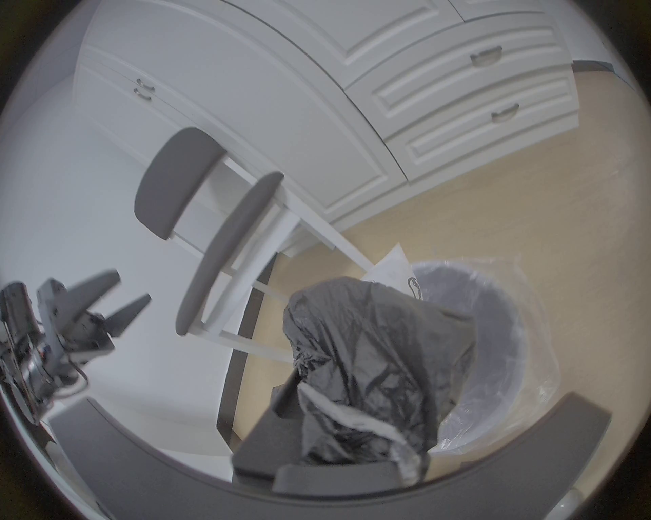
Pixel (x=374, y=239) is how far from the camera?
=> about 0.662 meters
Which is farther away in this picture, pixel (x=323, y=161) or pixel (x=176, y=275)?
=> pixel (x=176, y=275)
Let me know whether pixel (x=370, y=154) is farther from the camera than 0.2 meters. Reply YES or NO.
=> YES
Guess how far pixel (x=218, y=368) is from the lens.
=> about 0.750 meters
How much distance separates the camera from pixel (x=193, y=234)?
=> about 0.876 meters
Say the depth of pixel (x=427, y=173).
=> about 0.518 meters
